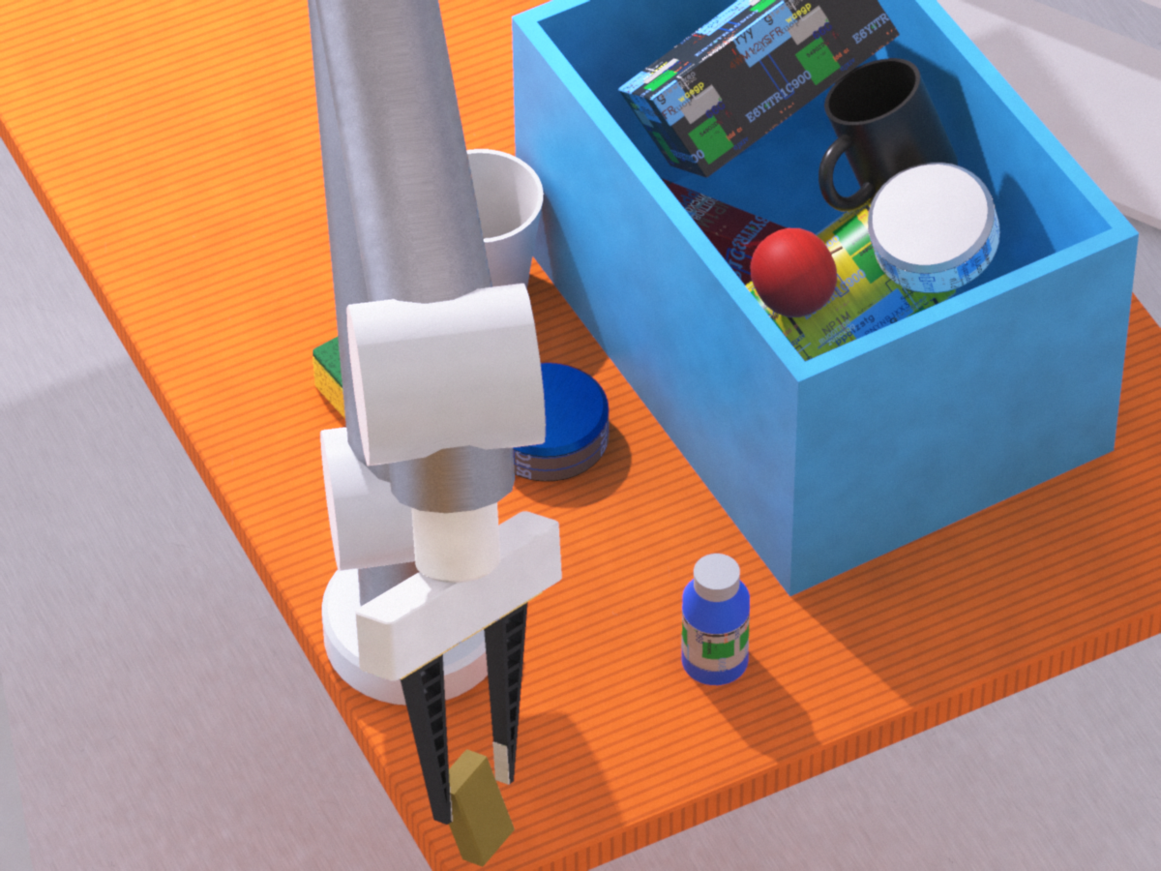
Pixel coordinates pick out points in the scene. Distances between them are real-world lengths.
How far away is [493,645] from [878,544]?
0.501m

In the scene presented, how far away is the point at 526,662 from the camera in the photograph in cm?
326.9

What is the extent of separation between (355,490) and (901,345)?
36.5 centimetres

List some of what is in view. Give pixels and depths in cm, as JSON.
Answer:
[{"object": "mug", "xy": [880, 129], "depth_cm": 327.7}, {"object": "box", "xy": [750, 75], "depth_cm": 330.8}]

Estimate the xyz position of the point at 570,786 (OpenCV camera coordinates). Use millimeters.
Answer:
(-7, 229, 3202)

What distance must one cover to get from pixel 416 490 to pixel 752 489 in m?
0.545

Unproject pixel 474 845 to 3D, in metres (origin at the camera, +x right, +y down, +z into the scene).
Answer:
(-0.063, 0.242, 2.903)

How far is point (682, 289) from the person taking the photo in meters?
3.259

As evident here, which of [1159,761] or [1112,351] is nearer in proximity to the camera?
[1112,351]

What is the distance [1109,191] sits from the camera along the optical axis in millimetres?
4601

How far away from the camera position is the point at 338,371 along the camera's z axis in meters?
3.386

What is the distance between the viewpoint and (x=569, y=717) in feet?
10.625

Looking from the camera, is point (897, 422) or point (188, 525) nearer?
point (897, 422)

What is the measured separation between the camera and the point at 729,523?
3.345m

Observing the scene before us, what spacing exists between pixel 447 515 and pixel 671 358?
0.558 m

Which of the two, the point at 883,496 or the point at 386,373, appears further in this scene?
the point at 883,496

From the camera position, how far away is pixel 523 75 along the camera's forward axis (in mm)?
3376

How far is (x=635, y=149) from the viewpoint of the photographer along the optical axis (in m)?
3.270
